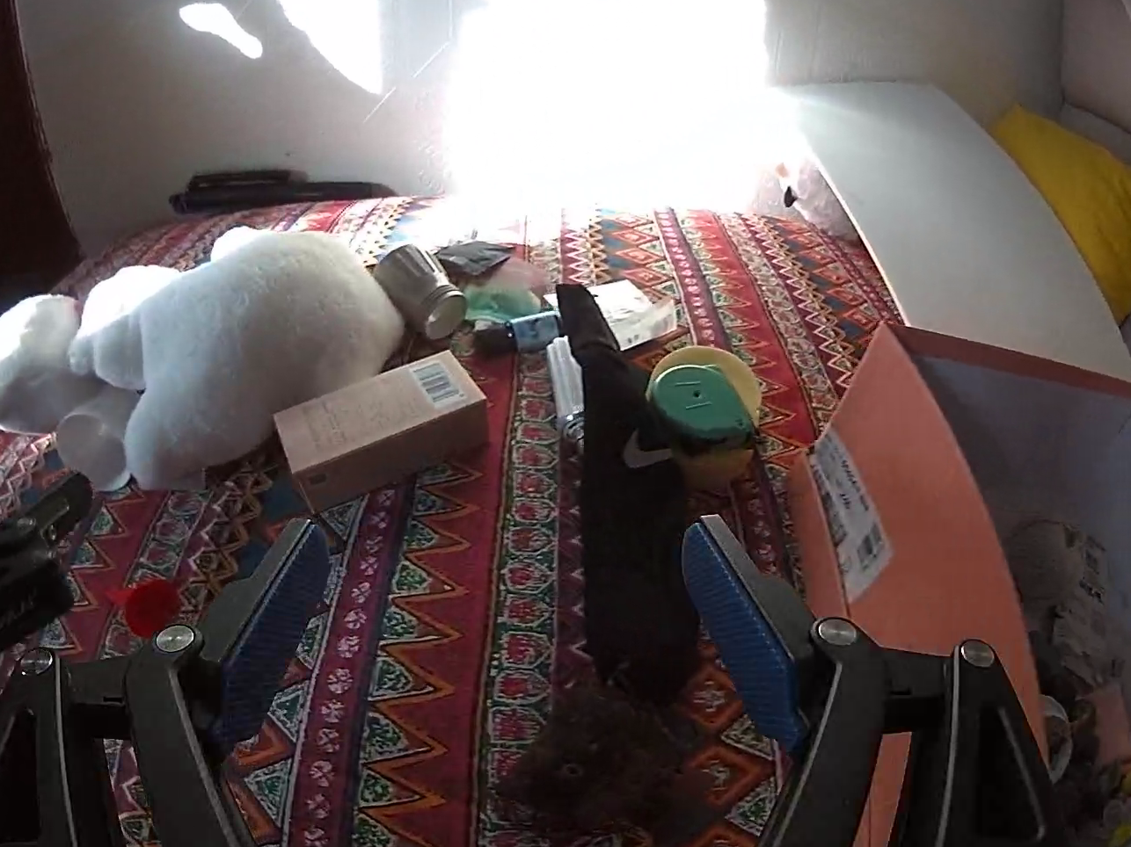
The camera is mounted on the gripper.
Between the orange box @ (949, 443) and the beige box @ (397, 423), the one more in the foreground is the orange box.
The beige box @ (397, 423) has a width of 0.060 metres.
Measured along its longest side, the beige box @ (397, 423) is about 0.114 metres.
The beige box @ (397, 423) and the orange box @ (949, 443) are 0.264 metres apart.
